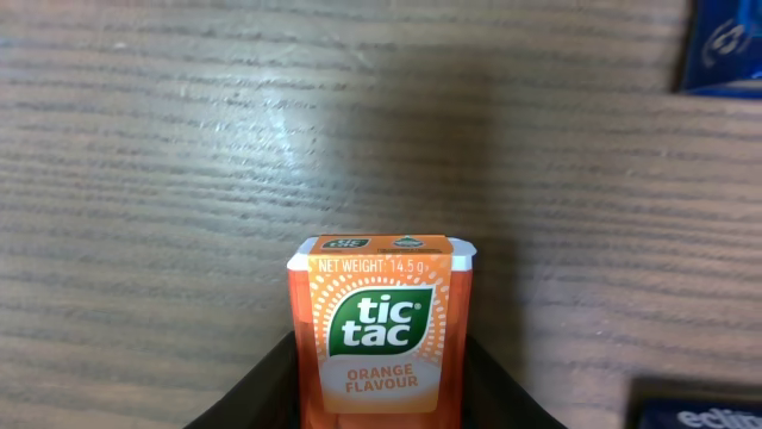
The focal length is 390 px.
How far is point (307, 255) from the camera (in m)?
0.072
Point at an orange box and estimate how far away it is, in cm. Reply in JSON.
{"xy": [379, 285], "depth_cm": 7.2}
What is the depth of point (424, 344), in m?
0.074
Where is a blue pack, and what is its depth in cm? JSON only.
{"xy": [723, 72], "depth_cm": 7.6}
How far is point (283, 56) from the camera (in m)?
0.085
